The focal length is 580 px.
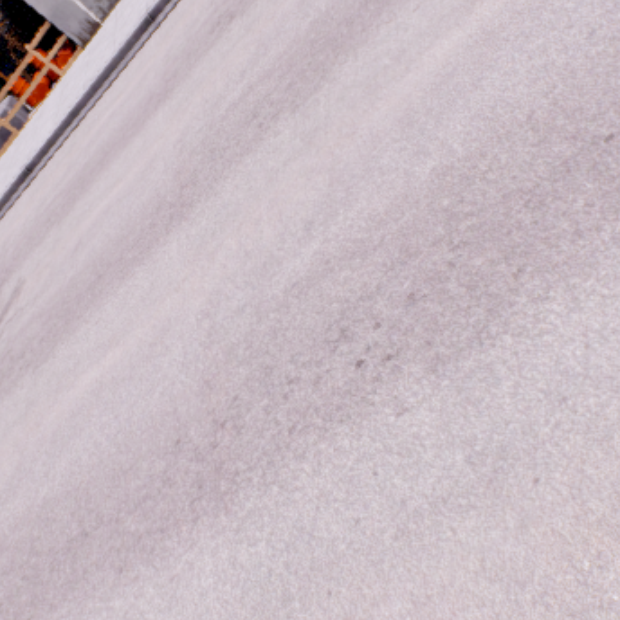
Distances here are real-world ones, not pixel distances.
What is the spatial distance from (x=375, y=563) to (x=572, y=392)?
1.33 meters

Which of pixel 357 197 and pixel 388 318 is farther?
pixel 357 197

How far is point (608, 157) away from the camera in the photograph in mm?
3422

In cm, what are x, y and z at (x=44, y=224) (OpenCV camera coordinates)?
(-543, -174, 1108)

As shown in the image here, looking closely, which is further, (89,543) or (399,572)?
(89,543)

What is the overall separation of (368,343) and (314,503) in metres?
1.08

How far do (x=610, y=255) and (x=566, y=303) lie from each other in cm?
32

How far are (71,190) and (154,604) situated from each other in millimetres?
8949

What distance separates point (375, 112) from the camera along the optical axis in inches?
202

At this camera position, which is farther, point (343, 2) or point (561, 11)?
point (343, 2)

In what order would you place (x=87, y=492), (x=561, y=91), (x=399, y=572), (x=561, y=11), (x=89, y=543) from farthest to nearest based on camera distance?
(x=87, y=492) > (x=89, y=543) > (x=561, y=11) > (x=561, y=91) > (x=399, y=572)

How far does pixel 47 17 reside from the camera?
51.2 ft

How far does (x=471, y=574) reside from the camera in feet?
9.32

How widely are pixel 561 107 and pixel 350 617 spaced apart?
10.7 ft

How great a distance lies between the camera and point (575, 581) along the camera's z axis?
101 inches

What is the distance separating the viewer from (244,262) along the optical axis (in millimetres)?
5406

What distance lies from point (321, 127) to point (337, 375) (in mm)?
2787

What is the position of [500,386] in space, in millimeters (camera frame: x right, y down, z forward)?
(970, 396, 3189)

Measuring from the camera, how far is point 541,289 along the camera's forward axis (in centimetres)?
330

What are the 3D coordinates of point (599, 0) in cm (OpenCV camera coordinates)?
(188, -205, 403)

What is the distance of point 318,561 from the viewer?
3.39 m

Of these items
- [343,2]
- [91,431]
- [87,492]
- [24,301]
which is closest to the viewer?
[87,492]

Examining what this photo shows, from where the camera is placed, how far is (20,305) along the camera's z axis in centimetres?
957
